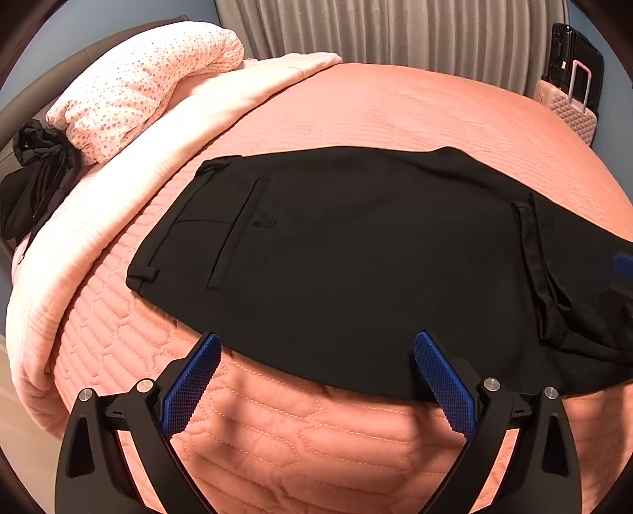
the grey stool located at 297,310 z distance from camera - no grey stool visible
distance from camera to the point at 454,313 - 14 cm
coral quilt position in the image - 396,111
